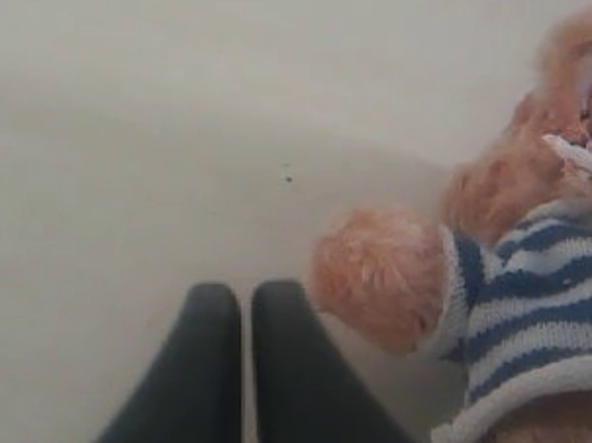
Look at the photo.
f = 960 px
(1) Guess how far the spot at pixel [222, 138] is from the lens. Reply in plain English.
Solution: Its depth is about 43.9 cm.
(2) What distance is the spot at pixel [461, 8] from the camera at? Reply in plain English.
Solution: Close to 58.8 cm.
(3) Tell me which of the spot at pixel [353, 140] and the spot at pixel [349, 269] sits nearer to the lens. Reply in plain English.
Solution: The spot at pixel [349, 269] is closer to the camera.
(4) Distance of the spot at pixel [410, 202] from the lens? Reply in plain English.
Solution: About 43.8 cm.
